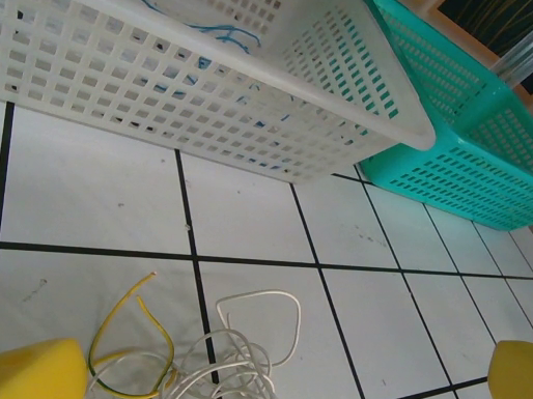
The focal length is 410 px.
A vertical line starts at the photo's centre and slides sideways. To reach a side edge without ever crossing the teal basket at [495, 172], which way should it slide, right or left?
left

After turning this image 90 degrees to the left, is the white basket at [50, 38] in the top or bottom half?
bottom

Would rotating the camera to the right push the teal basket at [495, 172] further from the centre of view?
no

